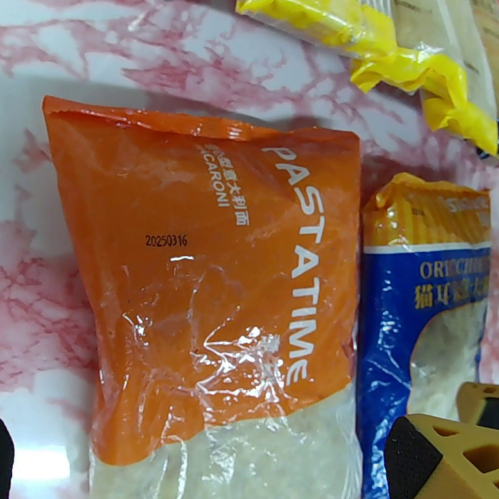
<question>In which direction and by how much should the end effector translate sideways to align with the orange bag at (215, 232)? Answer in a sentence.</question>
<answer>With respect to the gripper tips, the lateral displacement of the orange bag at (215, 232) is 1.7 centimeters right.</answer>
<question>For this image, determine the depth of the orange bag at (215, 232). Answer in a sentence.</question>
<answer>The image puts the orange bag at (215, 232) at a depth of 17.1 centimeters.</answer>
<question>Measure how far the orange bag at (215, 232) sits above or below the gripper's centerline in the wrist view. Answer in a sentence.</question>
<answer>In the gripper's frame, the orange bag at (215, 232)'s up/down displacement from the approach line is 0.5 centimeters up.</answer>
